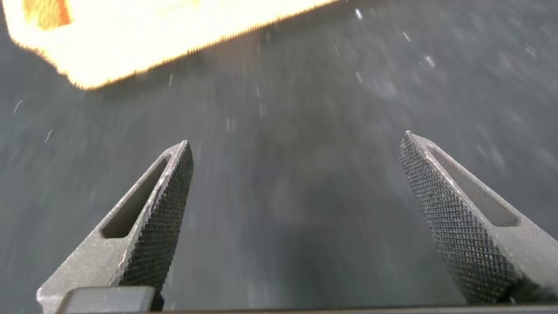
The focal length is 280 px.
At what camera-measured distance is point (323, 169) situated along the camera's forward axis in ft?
0.847

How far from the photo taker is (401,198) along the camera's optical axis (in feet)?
0.819

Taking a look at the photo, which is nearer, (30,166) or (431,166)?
(431,166)

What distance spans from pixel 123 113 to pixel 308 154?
18.7 centimetres

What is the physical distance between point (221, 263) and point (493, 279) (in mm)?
201

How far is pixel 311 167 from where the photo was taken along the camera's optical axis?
0.851 feet

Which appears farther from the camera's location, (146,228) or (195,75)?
(195,75)

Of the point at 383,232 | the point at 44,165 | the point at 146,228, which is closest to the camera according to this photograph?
the point at 146,228

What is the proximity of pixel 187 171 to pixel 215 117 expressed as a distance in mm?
165

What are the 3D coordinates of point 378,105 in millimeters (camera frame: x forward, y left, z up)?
(276, -104, 49)

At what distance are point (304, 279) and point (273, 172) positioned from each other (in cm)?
9.5

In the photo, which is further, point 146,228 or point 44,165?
point 44,165

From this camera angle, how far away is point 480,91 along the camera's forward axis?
0.277 meters

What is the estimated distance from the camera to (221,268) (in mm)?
235

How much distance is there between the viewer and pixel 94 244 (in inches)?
2.90

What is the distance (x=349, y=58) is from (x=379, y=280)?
0.213 meters

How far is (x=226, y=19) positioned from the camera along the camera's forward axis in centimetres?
27.9

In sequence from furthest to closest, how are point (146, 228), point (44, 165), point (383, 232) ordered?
1. point (44, 165)
2. point (383, 232)
3. point (146, 228)

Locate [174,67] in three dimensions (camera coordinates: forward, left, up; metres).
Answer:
(0.293, 0.103, 0.092)

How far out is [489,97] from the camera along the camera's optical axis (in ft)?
0.903

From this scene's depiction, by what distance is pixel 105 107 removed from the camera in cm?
28.1

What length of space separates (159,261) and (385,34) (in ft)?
1.008

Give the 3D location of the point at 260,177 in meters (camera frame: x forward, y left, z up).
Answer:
(0.257, 0.012, -0.020)
